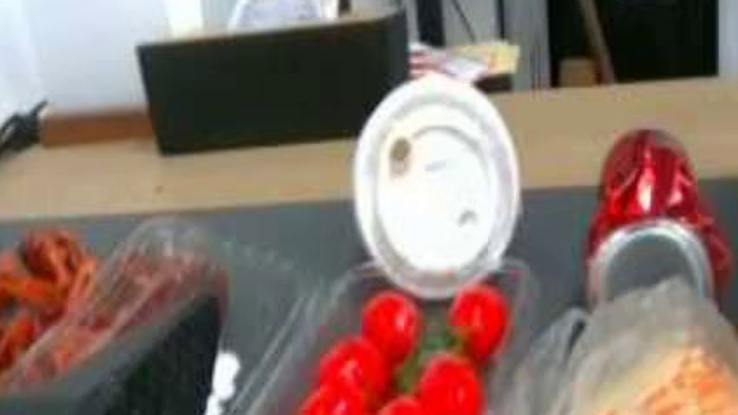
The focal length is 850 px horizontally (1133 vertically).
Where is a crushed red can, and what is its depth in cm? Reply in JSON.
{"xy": [654, 228], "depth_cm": 38.2}
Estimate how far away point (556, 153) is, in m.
0.669
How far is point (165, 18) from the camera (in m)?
0.829
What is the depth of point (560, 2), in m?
2.761
